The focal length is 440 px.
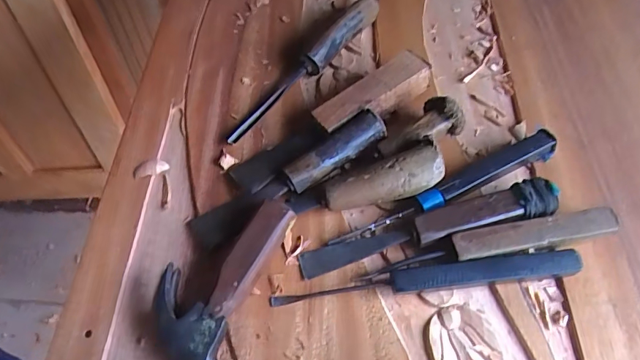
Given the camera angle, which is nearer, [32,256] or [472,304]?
[472,304]

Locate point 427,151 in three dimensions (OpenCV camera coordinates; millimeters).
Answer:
(92, -25, 375)

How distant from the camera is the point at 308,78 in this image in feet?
1.564

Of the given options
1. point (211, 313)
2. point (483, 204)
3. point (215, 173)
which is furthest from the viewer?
point (215, 173)

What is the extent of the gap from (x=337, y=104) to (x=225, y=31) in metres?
0.200

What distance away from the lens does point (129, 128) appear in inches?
17.84

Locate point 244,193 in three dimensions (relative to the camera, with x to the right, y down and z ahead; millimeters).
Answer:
(-69, 12, 401)

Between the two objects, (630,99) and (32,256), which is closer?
(630,99)

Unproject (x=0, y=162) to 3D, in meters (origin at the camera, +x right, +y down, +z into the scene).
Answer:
(-0.927, -0.050, 1.254)

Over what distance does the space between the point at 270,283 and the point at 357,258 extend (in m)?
0.075

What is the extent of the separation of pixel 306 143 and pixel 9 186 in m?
1.299

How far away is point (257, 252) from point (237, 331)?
0.065 metres

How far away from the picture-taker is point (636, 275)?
35.9 cm

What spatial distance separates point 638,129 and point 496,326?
24.4 cm

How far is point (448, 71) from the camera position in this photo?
0.481 metres

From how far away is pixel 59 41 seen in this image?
99.3 cm

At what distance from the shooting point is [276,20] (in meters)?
0.530

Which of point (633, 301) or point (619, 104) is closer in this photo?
point (633, 301)

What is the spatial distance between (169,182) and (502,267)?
30.8cm

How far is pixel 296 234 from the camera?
1.273 ft

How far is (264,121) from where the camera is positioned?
443 millimetres

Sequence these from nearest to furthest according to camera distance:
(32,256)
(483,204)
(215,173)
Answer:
(483,204)
(215,173)
(32,256)

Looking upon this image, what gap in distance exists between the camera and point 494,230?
0.359 metres
